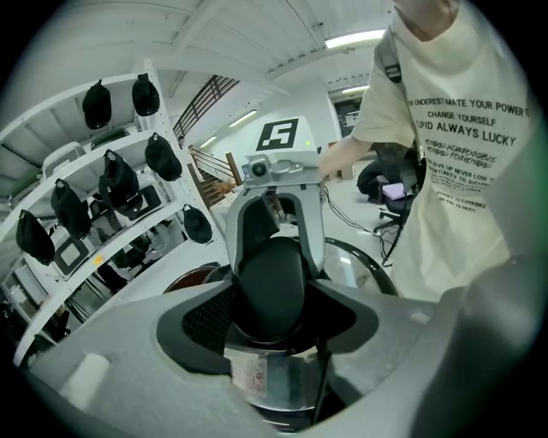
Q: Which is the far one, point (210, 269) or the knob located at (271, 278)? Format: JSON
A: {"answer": "point (210, 269)"}
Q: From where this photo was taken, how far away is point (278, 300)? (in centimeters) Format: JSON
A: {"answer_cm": 9.1}
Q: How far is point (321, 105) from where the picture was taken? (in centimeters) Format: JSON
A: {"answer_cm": 284.9}
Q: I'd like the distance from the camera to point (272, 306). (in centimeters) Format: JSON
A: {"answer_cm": 8.9}
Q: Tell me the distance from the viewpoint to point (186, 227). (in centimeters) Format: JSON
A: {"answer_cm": 62.8}
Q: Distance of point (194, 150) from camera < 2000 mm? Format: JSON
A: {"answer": false}
